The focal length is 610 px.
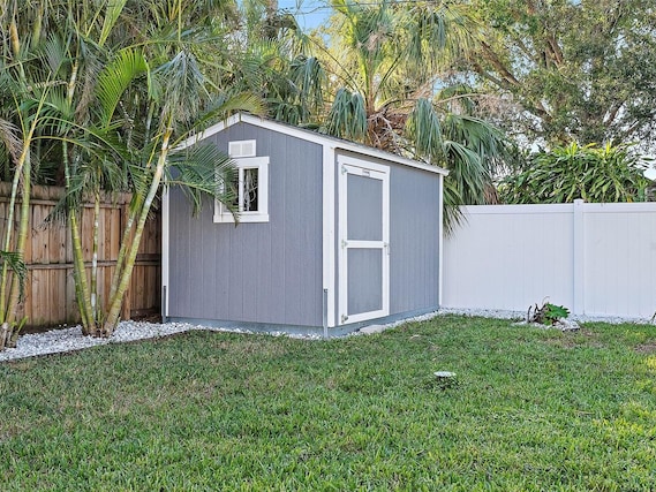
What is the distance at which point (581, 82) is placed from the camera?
12757 mm

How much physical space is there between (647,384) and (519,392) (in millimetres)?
916

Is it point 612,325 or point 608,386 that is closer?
point 608,386

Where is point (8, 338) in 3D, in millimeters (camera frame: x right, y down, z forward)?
(-2654, 767, 5052)

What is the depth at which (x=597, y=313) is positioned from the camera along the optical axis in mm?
7599

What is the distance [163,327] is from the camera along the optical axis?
21.1 feet

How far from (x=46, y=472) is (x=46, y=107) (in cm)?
345

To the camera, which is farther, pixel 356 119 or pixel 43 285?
pixel 356 119

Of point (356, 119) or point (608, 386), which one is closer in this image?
point (608, 386)

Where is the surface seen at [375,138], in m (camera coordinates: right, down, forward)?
(0.74, -1.68, 9.55)

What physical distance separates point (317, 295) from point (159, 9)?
3.22 metres

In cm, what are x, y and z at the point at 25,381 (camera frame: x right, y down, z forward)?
(-197, 89, 397)

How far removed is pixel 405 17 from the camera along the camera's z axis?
8963 millimetres

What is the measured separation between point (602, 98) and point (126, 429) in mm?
12208

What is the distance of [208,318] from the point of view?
21.7 ft

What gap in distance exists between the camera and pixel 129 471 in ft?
8.33

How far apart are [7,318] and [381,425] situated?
11.6 ft

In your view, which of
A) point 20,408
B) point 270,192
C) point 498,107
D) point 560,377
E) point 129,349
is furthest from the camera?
point 498,107

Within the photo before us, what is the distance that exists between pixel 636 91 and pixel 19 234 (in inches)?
472

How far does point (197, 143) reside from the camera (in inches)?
253

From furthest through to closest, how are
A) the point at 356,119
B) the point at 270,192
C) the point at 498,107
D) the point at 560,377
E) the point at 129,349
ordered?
1. the point at 498,107
2. the point at 356,119
3. the point at 270,192
4. the point at 129,349
5. the point at 560,377

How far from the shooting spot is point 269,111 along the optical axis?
836 centimetres

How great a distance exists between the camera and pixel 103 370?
435cm
